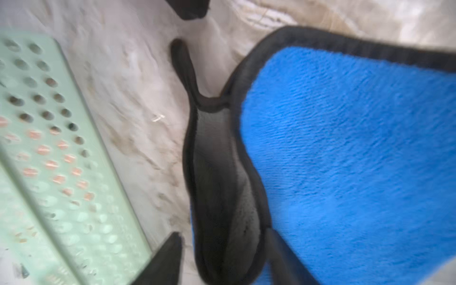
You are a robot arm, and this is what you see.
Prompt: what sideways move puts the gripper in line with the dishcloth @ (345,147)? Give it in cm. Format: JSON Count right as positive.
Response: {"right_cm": 6.2}

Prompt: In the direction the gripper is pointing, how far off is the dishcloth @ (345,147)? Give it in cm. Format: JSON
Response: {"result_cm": 1.1}

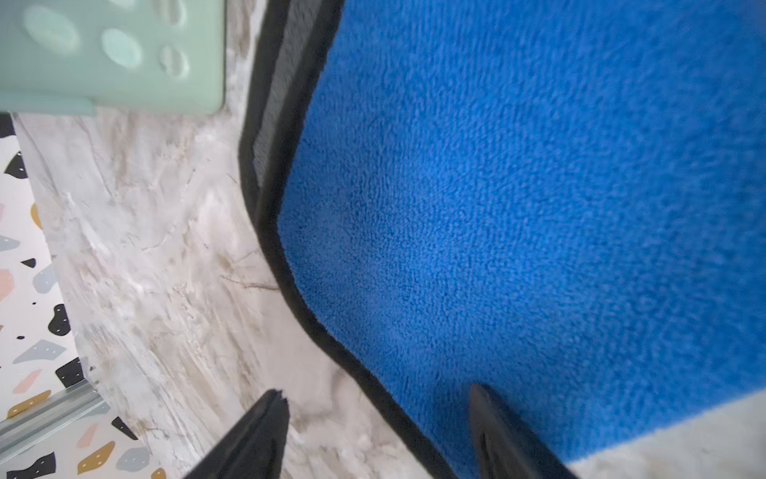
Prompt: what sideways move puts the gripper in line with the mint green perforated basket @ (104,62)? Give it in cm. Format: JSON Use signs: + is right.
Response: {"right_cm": -7.8}

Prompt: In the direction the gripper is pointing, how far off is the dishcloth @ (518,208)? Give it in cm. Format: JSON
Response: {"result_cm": 1.0}

